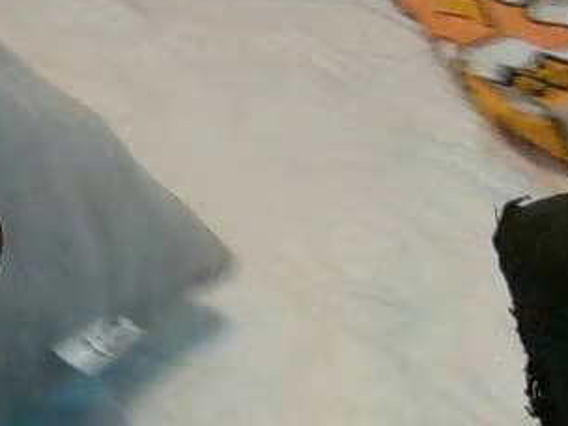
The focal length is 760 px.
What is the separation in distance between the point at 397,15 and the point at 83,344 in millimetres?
546

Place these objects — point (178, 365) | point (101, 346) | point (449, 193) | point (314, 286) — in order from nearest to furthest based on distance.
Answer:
1. point (101, 346)
2. point (178, 365)
3. point (314, 286)
4. point (449, 193)

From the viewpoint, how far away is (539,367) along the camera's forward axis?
0.10 metres

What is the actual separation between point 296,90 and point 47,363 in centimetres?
35.9

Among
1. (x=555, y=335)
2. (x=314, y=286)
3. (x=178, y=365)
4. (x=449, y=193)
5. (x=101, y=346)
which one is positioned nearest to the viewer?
(x=555, y=335)

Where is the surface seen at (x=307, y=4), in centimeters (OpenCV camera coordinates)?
(2.0, -19.4, 71.6)

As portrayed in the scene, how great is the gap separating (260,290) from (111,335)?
13.8 centimetres

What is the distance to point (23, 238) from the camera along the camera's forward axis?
24.0 cm

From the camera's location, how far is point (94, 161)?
274 mm

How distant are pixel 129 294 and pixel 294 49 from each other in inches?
15.48

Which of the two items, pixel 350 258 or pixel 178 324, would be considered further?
pixel 350 258

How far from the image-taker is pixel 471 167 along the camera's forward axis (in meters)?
0.54

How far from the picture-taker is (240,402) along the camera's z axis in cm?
34.6

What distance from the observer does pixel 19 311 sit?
242mm

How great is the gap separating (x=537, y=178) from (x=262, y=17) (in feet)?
0.90

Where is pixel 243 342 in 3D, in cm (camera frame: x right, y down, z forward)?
(-2.1, 6.2, 37.4)

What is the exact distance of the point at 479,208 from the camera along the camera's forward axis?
49.9 centimetres

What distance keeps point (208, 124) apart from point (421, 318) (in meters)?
0.20

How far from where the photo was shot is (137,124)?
50.3 centimetres

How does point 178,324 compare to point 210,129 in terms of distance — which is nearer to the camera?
point 178,324

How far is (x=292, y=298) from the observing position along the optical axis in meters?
0.40

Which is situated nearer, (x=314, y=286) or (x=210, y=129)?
(x=314, y=286)

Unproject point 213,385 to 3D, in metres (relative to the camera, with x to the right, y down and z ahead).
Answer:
(-0.033, 0.077, 0.350)
